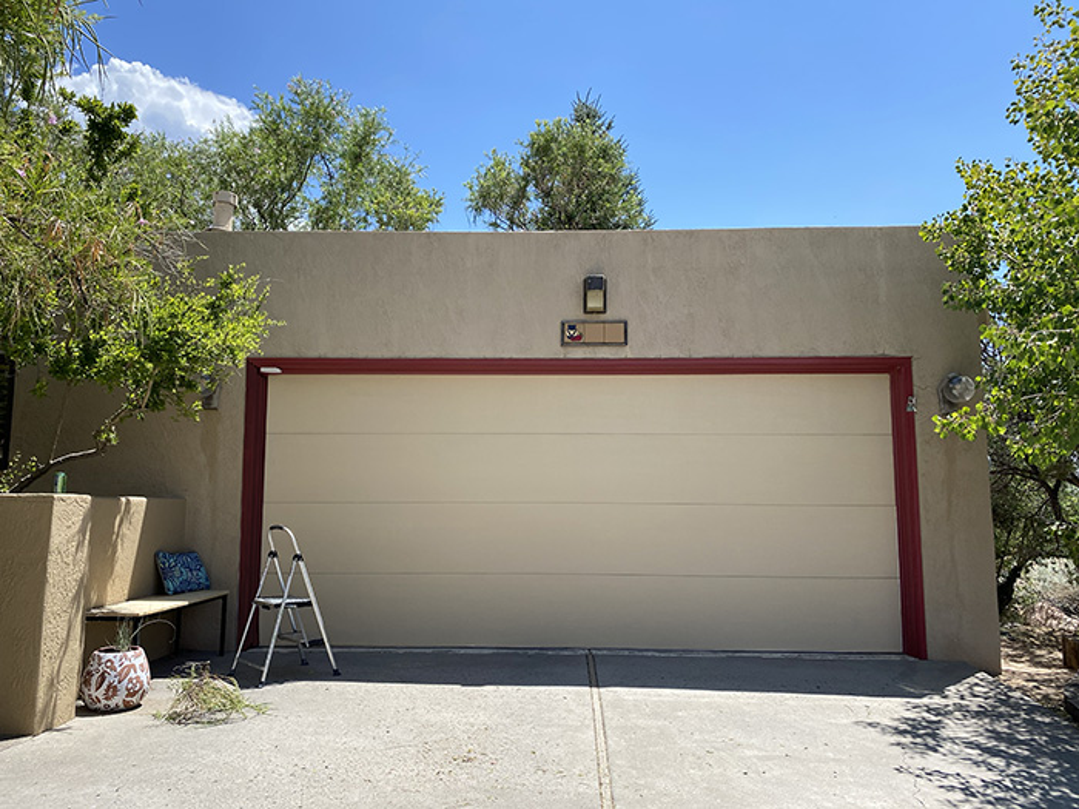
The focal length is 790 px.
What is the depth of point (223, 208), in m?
7.016
